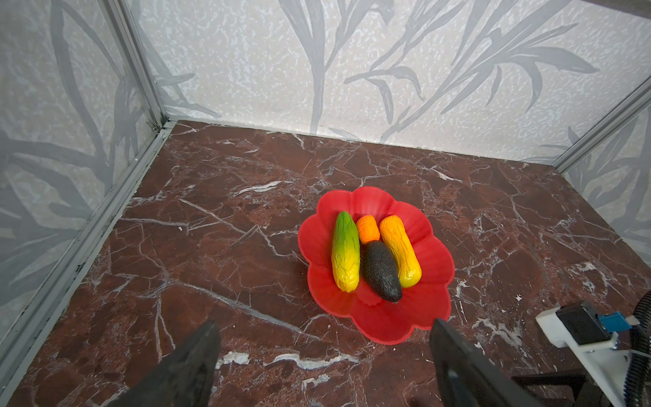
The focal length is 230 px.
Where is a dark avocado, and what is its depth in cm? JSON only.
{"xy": [378, 265], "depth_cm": 35.3}
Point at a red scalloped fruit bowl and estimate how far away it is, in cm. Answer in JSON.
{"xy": [387, 321], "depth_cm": 32.7}
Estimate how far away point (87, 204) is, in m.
0.412
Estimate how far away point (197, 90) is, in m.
0.546
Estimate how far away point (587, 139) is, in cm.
67.8
